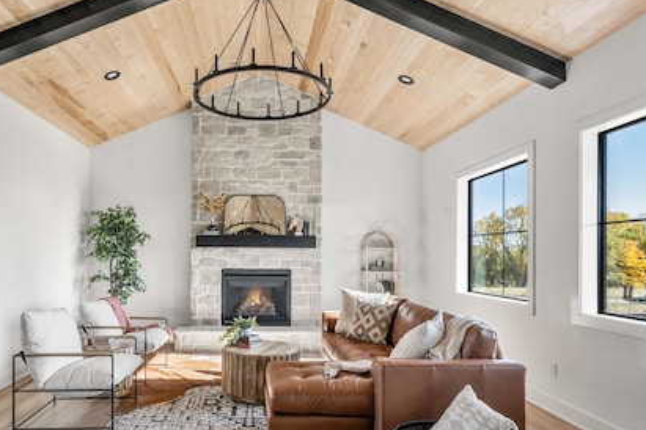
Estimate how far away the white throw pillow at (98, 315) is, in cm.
525.0
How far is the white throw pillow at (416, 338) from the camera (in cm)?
333.4
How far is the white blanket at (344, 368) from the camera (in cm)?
337.7
